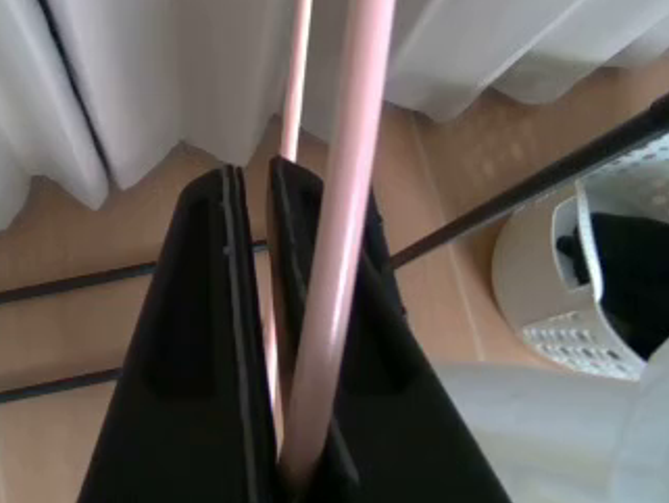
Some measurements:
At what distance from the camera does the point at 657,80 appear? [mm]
1441mm
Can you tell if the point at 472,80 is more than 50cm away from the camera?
yes
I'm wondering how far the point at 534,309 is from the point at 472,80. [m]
0.370m
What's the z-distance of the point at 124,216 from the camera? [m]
1.150m
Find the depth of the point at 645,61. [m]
1.393m
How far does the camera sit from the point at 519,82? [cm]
128.1cm
